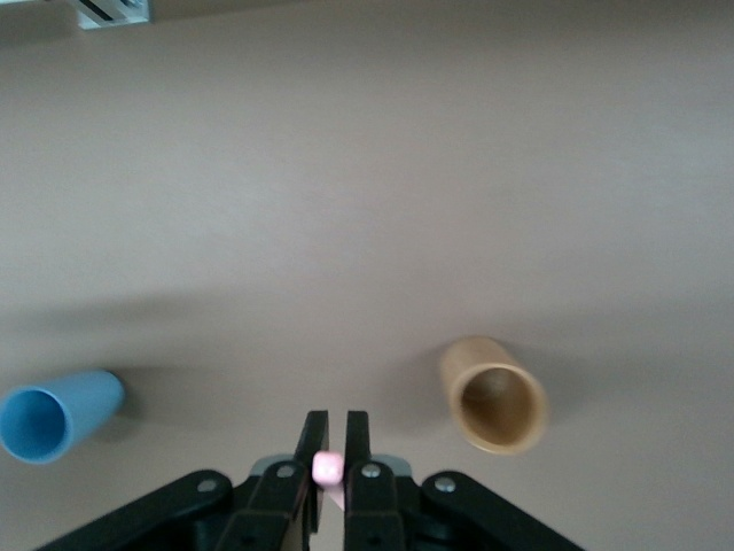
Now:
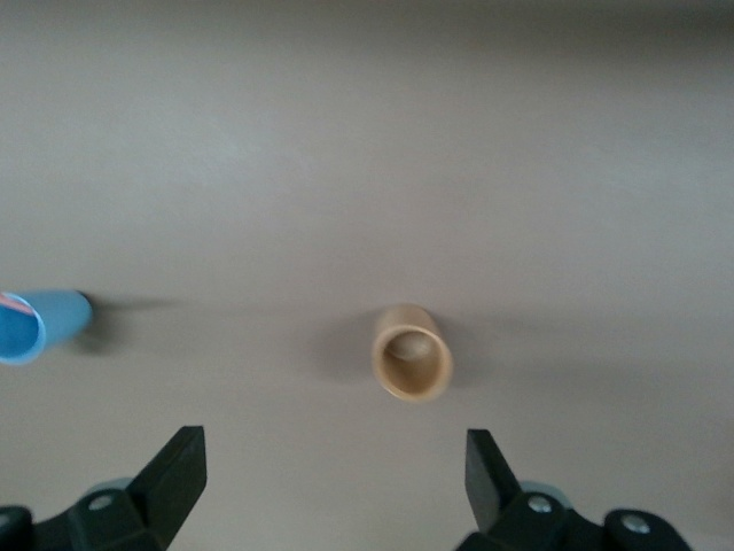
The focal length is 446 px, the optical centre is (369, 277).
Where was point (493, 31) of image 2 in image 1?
[525, 17]
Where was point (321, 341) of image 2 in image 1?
[380, 390]
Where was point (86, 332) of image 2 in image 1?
[117, 414]
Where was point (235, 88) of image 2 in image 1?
[250, 125]
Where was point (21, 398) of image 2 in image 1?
[56, 497]
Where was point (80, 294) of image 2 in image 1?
[108, 372]
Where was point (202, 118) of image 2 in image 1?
[218, 162]
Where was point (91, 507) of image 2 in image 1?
on the gripper
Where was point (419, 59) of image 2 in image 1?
[446, 60]
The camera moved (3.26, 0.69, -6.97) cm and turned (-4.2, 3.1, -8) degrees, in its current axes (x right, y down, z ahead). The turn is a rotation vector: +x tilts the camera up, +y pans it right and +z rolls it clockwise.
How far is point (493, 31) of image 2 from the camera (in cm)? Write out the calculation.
Match in image 1: (525, 17)
Lens distortion: small
Without the rotation = (525, 17) rotated by (4.2, -3.1, 8) degrees = (542, 1)
Parallax in x = 542 - 493 = 49 px
Pixels from centre = 542 - 369 = 173 px
Depth = (focal length * move right - pixels from centre * move ahead) / parallax = (446 * 3.26 - 173 * (-6.97)) / 49 = (1453.96 - (-1205.81)) / 49 = 2659.77 / 49 = 54.3 cm
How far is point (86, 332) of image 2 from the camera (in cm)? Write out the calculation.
Match in image 1: (117, 414)
Lens distortion: small
Without the rotation = (117, 414) rotated by (4.2, -3.1, 8) degrees = (74, 345)
Parallax in y = 345 - 332 = 13 px
Pixels from centre = 345 - 277 = 68 px
Depth = (focal length * move down - pixels from centre * move ahead) / parallax = (446 * 0.69 - 68 * (-6.97)) / 13 = (307.74 - (-473.96)) / 13 = 781.7 / 13 = 60.1 cm
